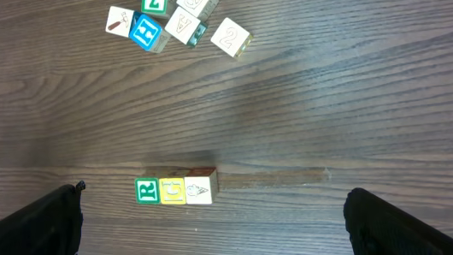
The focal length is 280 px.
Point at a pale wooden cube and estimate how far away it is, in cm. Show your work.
Pixel: (232, 38)
Edge pixels: (223, 49), (240, 26)
Size in pixels = √((240 - 223)² + (49 - 26)²) = 29 px
True size ≈ 2.8 cm
Distance from the camera = focal length · true size / size in pixels = 280 · 2.8 / 29 = 27.0 cm
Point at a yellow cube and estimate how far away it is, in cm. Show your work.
Pixel: (172, 185)
Edge pixels: (172, 178), (172, 204)
Size in pixels = 204 - 178 = 26 px
True size ≈ 2.9 cm
Distance from the camera = focal length · true size / size in pixels = 280 · 2.9 / 26 = 31.2 cm
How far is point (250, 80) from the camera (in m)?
0.312
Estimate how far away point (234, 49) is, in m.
0.283
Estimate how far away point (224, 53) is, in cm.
31.7
